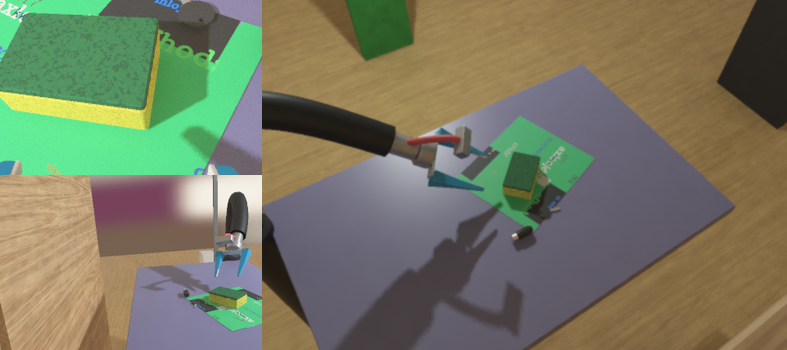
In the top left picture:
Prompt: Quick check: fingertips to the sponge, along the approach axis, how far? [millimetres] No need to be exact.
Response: around 70 mm

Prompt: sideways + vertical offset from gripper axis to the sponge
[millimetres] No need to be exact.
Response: 20 mm left; 10 mm up

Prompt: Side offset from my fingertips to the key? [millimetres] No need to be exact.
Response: 62 mm right

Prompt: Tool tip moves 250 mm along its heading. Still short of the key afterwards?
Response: no

